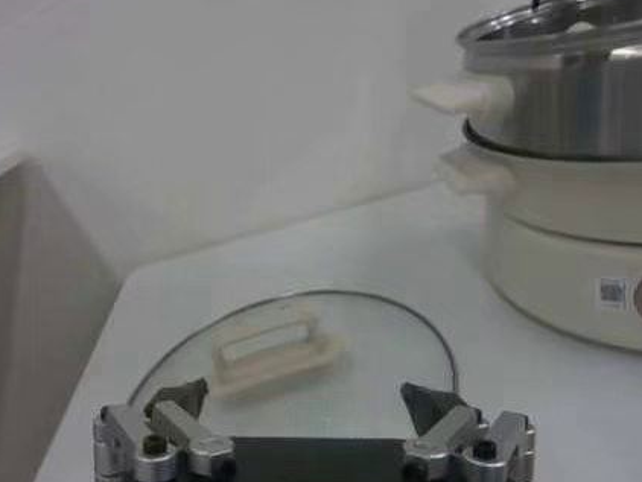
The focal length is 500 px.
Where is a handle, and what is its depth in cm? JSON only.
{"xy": [472, 174], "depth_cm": 37.1}
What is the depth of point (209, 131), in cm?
66.2
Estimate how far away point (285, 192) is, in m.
0.704
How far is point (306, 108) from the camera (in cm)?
65.7
